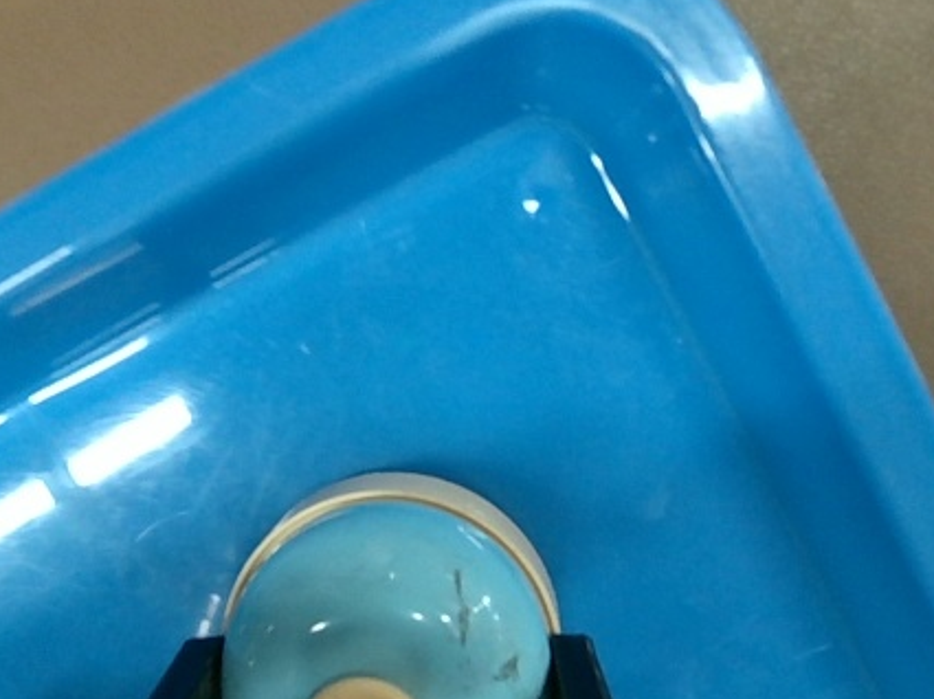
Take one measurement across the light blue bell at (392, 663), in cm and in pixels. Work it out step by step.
Real size ≈ 5.3 cm
Opposite edges: (224, 646), (544, 679)
Size in the image = sqrt((544 - 224)^2 + (679 - 646)^2) = 322 px
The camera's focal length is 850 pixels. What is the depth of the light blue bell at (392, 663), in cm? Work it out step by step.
Depth = focal length * real size / size in the image = 850 * 5.3 / 322 = 14.0 cm
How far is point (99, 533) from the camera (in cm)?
17.5
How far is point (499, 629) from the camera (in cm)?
13.7
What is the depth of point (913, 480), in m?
0.134
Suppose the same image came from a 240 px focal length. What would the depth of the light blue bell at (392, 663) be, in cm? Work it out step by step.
Depth = focal length * real size / size in the image = 240 * 5.3 / 322 = 4.0 cm
